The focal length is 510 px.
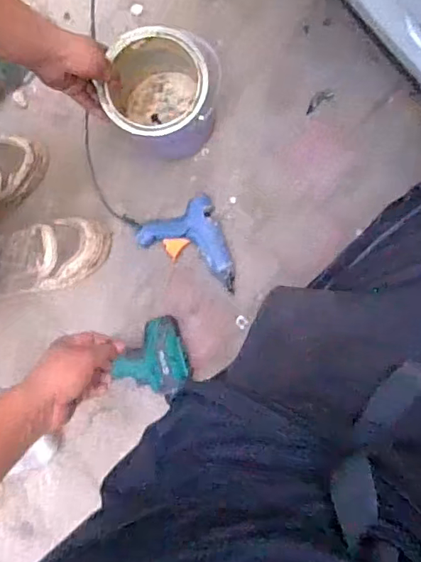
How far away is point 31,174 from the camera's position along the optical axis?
0.919 meters

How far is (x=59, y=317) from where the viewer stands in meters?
0.901

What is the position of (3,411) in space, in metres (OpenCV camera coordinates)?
(-0.200, 0.125, 0.532)

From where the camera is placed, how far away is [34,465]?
3.094 feet

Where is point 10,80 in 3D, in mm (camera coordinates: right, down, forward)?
(-362, -366, 938)

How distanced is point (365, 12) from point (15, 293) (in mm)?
681

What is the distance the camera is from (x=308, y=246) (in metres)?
0.852

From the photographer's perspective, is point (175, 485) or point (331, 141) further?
point (331, 141)

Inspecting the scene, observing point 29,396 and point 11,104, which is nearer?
point 29,396

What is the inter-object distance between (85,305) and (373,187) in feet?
1.710

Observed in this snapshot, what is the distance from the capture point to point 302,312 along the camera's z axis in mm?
480

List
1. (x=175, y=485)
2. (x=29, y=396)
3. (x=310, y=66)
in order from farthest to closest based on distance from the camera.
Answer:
(x=310, y=66) → (x=29, y=396) → (x=175, y=485)

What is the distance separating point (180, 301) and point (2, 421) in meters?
0.404

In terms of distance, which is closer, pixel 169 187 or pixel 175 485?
pixel 175 485

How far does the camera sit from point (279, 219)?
862mm

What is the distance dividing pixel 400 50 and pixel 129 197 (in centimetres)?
53.8

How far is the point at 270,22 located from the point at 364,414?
2.235 feet

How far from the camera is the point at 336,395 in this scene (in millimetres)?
447

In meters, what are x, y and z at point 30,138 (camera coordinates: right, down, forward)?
(-0.318, -0.255, 0.924)

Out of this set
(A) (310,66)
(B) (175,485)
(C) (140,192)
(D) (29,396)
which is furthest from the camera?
(C) (140,192)

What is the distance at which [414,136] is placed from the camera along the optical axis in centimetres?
76.9

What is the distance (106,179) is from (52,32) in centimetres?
31.4

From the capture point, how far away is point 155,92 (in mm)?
866
